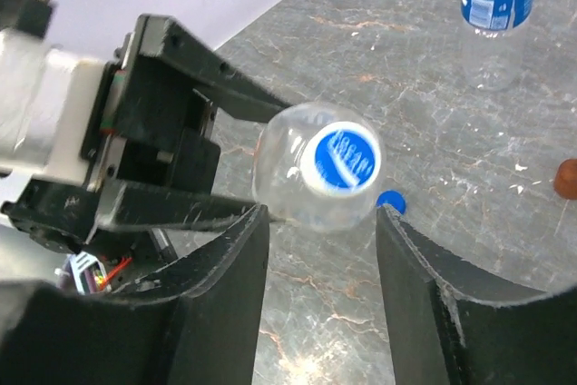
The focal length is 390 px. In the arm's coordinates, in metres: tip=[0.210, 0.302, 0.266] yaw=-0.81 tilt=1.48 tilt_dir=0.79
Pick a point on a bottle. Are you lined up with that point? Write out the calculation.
Bottle: at (318, 153)
Going straight down, the gripper lands at: (409, 338)
Offset right in the image: about 0.003 m
Offset up in the image: about 0.018 m
Image right, in the arm's axes = (cos(yaw), sin(yaw)) = (cos(-0.81), sin(-0.81)) = (0.689, -0.724)
Image up, in the arm's axes = (-sin(yaw), cos(yaw)) = (0.724, 0.689)
Move = offset right * image right + offset up * image up = 0.003 * (0.689, -0.724) + 0.018 * (0.724, 0.689) = (0.015, 0.010) m
New position = tip + move = (0.210, 0.302) + (0.015, 0.010) = (0.225, 0.312) m
Length of the move = sqrt(0.015^2 + 0.010^2) = 0.018 m
Lined up (within 0.02 m)? 0.018 < 0.02, so yes
